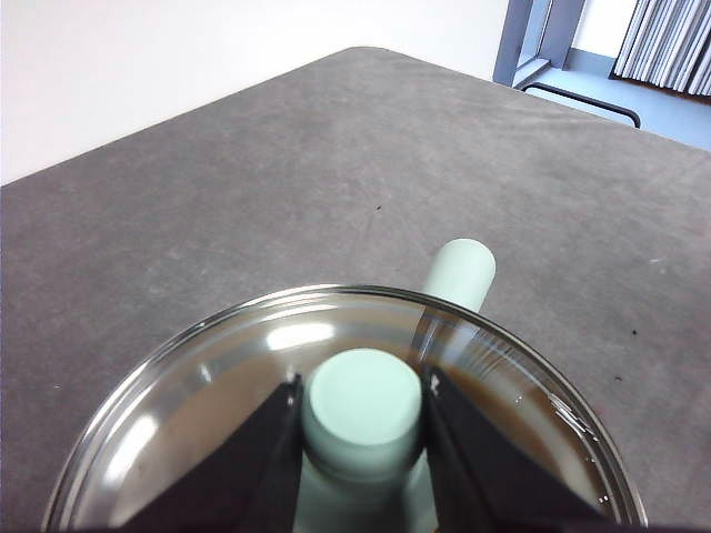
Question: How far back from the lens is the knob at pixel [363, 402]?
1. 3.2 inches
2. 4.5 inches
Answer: 2

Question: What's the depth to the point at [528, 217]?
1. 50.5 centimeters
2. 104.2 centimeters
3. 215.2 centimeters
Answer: 1

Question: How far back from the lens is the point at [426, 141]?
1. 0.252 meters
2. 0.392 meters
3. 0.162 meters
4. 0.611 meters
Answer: 4

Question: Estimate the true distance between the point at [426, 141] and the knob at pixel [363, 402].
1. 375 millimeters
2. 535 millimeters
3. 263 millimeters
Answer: 2

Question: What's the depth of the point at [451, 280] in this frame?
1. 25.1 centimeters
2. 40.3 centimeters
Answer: 1

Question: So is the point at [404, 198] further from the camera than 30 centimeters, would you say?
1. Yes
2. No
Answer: 1

